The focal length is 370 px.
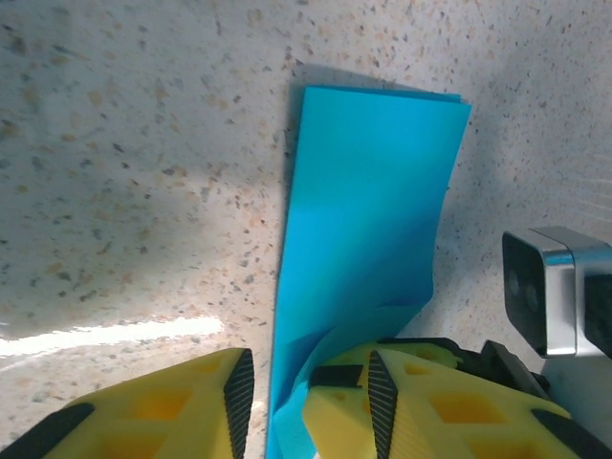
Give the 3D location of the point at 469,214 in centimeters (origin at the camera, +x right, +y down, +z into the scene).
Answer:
(9.2, -0.8, 20.7)

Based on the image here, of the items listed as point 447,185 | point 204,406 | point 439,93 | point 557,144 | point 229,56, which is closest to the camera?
point 204,406

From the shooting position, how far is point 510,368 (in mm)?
157

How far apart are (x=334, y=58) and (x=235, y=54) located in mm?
34

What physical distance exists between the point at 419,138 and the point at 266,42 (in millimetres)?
76

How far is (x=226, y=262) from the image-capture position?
0.118 meters

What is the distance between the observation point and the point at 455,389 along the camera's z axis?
0.227 ft

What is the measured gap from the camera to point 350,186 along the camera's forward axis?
13.8 centimetres

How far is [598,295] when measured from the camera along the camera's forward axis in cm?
11.9

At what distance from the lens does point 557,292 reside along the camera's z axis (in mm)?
125

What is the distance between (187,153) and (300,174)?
38mm

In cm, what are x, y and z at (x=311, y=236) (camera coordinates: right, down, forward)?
(0.2, 0.3, 13.5)

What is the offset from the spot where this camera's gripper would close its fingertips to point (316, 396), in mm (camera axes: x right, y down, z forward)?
(3, 33, 56)

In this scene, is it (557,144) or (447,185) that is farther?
(557,144)

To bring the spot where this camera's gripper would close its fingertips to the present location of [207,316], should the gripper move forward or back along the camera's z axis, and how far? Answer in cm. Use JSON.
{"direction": "forward", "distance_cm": 2.8}

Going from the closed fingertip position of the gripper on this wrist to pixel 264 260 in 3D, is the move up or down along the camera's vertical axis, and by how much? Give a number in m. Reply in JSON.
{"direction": "up", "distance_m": 0.023}

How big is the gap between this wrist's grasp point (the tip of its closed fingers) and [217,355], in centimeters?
2.4

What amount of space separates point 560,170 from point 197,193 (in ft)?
0.904

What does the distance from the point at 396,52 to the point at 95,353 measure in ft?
0.444

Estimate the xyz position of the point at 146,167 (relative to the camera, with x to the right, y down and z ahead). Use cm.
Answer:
(-4.0, -1.5, 9.3)

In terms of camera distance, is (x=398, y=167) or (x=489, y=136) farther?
(x=489, y=136)

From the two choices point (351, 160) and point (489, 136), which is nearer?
point (351, 160)

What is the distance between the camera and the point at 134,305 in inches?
4.10

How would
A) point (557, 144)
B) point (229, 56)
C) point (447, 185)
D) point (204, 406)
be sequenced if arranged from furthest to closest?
point (557, 144) → point (447, 185) → point (229, 56) → point (204, 406)

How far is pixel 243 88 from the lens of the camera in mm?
101

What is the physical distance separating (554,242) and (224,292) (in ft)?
0.392

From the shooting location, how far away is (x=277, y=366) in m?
0.149
